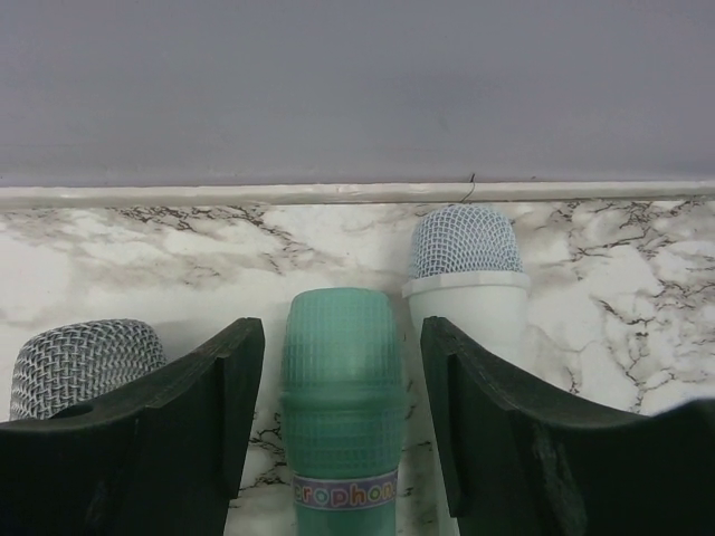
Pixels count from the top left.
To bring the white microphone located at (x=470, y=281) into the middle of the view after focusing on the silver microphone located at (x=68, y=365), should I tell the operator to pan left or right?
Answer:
right
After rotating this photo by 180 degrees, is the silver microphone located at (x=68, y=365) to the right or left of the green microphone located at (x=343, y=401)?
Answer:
right
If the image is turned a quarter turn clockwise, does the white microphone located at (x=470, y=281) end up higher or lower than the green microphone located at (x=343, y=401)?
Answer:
lower
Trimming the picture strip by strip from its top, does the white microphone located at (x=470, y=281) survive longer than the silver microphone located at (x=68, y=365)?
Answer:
no
